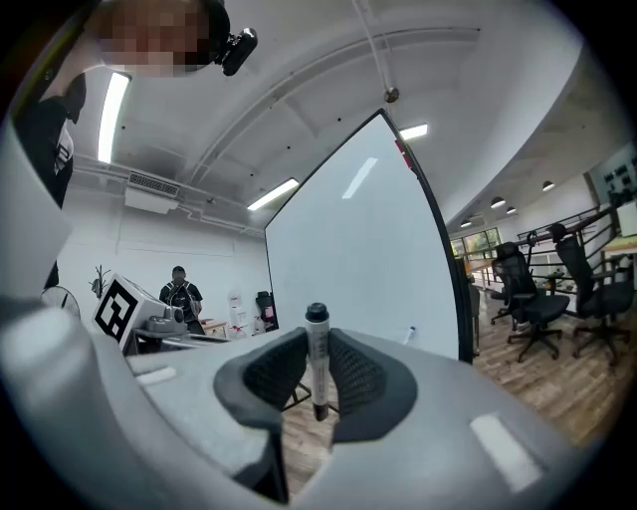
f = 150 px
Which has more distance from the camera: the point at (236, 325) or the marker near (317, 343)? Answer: The point at (236, 325).
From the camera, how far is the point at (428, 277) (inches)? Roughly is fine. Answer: 14 inches.
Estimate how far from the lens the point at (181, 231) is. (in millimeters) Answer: 2760 millimeters.
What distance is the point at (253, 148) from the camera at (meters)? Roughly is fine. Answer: 2.38 meters.
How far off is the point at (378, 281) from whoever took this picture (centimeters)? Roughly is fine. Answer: 47 centimeters.
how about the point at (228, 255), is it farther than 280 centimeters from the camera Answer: Yep.
